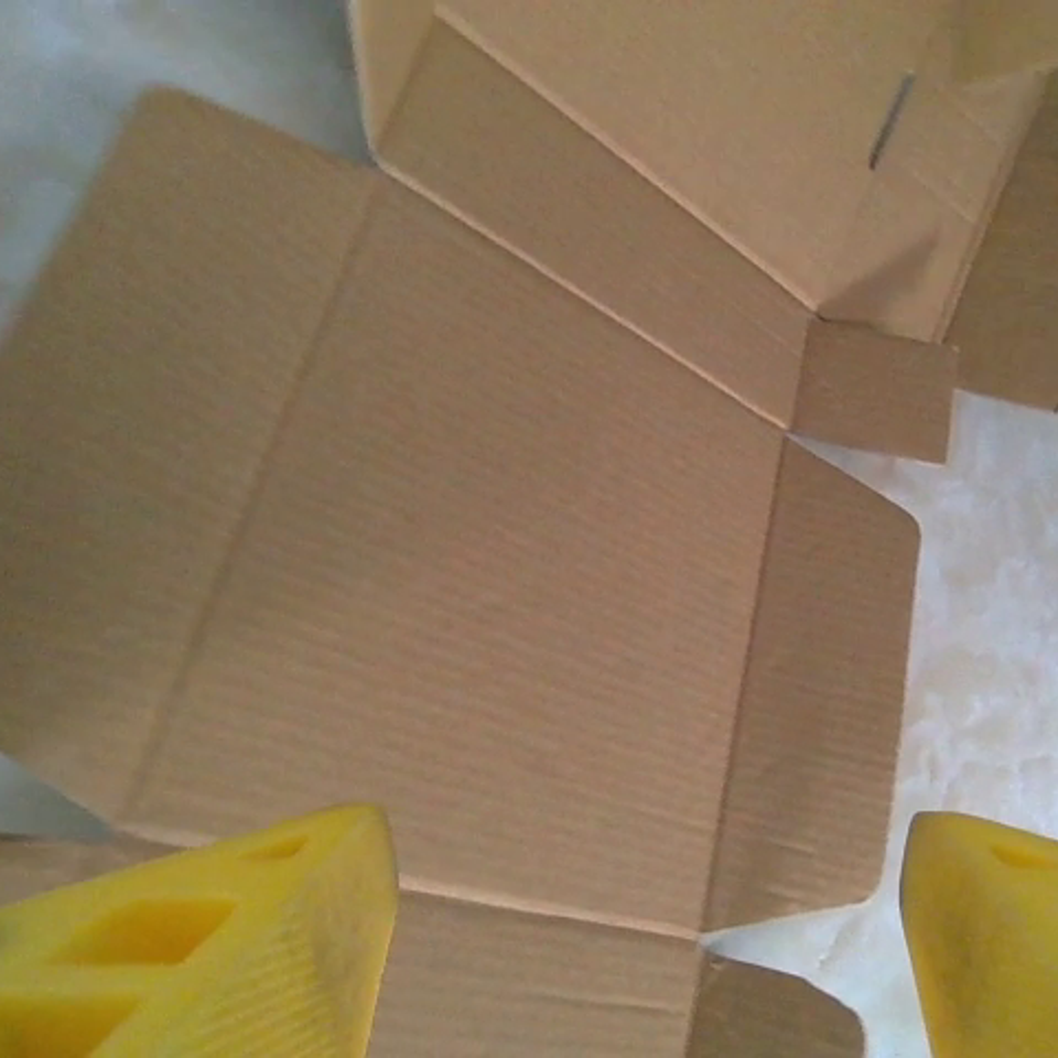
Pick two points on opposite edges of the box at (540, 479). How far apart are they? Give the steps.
Real span ≈ 24.4 cm
Edges: (25, 308), (910, 602)
Apparent span = √((910 - 25)² + (602 - 308)²) = 933 px
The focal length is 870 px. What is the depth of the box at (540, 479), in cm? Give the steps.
Depth = focal length · real span / apparent span = 870 · 24.4 / 933 = 22.8 cm
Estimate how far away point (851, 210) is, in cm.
29.8
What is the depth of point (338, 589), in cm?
19.8
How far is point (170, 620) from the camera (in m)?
0.180
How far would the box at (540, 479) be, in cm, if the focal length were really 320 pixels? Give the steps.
Depth = focal length · real span / apparent span = 320 · 24.4 / 933 = 8.4 cm
